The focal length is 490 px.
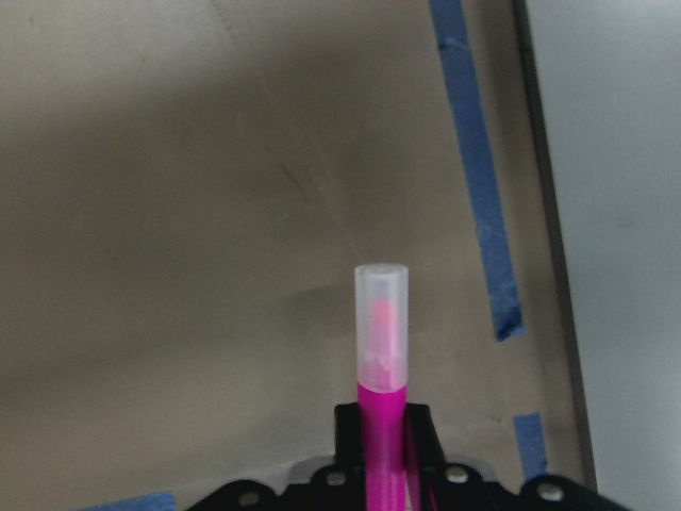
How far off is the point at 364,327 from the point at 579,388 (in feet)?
0.28

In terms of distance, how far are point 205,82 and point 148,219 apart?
0.05m

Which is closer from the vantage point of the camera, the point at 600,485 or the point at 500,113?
the point at 500,113

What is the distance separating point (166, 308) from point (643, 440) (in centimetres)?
17.7

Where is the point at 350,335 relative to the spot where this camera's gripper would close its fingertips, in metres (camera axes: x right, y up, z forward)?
(-0.010, 0.030, 0.015)

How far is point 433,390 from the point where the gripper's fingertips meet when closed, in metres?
0.03

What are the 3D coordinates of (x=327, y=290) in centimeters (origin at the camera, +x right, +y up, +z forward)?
(-0.6, -1.1, 17.2)

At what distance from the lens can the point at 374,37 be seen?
15.6 cm

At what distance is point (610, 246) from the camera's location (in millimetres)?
162

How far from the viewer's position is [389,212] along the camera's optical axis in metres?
0.17

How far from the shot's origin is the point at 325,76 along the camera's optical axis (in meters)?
0.16

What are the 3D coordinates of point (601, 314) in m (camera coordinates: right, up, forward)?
(0.087, -0.019, 0.167)

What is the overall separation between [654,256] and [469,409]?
0.269ft

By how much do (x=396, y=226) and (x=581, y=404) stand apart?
0.303 feet

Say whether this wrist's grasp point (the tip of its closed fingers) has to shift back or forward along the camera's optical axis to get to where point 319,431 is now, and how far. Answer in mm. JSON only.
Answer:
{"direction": "forward", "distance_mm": 22}

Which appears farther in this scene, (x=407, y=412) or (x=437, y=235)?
(x=437, y=235)

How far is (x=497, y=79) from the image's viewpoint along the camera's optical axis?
6.23 inches

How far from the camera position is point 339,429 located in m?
0.14

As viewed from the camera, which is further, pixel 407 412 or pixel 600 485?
pixel 600 485

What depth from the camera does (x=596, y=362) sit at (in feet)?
0.56

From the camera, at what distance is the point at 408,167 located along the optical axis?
0.537 feet

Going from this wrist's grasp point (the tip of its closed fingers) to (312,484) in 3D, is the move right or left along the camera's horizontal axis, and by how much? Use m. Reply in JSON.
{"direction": "left", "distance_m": 0.019}

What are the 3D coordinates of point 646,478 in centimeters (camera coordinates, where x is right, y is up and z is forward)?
(11.1, -8.1, 18.0)

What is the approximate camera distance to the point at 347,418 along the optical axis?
141 mm

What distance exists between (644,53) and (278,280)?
0.446ft
